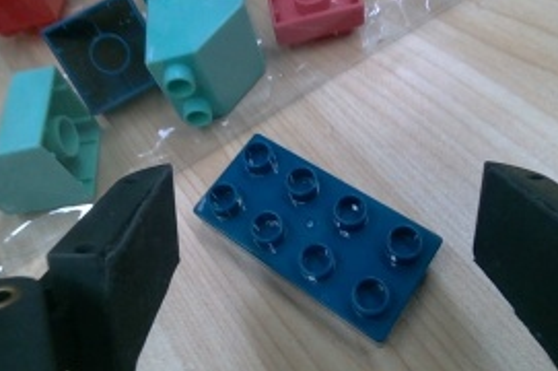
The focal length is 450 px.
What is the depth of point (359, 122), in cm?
14.7
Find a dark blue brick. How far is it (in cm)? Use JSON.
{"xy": [334, 242], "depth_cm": 11.9}
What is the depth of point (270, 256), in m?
0.120
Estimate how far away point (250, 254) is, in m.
0.124
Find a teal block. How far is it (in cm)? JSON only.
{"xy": [38, 176], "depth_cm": 13.0}
